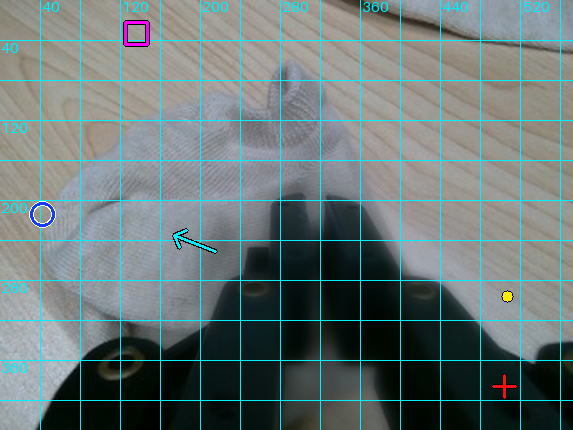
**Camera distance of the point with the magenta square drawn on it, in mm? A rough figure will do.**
about 156 millimetres

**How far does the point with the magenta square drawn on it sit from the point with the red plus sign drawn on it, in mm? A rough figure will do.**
about 168 millimetres

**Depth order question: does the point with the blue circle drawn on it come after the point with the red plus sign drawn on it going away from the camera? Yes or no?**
yes

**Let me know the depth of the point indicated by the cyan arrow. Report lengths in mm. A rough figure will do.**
about 93 millimetres

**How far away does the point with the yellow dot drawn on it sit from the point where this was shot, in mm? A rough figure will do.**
about 111 millimetres

